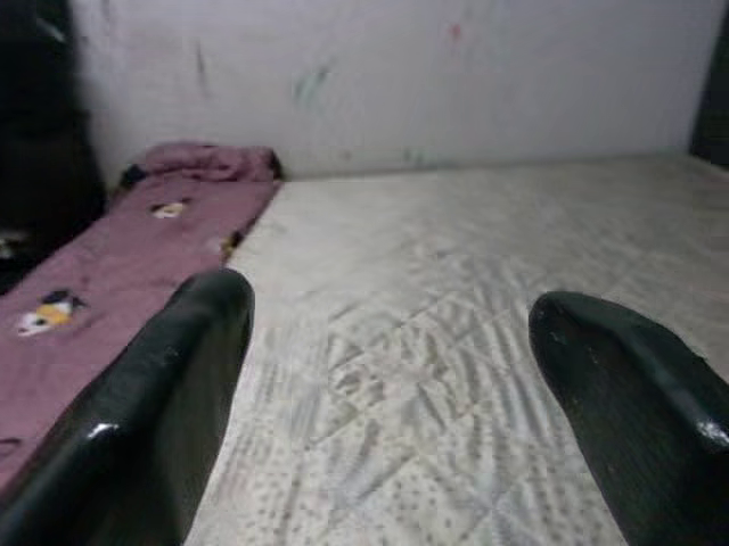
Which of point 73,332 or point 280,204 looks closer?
point 73,332

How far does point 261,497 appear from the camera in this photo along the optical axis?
1.618 ft

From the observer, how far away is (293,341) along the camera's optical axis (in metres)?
0.72

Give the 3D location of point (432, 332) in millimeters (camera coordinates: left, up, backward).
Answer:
(-100, -95, -719)

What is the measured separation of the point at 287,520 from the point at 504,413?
0.923 ft

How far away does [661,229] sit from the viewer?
3.213 feet

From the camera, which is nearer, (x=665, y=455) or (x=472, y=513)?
(x=665, y=455)

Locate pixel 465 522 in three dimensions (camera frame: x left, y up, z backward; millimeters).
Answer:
(-96, -248, -452)

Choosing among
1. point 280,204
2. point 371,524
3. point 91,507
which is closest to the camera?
point 91,507

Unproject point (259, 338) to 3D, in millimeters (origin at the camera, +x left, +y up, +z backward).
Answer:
(176, -107, -740)

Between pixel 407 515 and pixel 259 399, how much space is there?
257 mm

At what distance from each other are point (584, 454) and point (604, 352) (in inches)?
0.85

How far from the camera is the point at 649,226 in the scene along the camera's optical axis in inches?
39.11

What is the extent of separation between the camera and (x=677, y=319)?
2.335 feet

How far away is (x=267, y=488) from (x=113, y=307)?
1.634 ft

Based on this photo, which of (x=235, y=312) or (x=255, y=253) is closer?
(x=235, y=312)

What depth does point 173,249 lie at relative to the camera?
3.253ft

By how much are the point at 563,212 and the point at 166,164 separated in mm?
1106

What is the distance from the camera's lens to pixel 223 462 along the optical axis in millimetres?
536

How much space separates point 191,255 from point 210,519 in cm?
60.1

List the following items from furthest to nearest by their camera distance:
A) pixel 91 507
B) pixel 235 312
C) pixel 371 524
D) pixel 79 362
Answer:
pixel 79 362, pixel 371 524, pixel 235 312, pixel 91 507

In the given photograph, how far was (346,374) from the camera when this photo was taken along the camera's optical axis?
2.134ft

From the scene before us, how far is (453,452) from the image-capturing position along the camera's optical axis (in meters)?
0.52
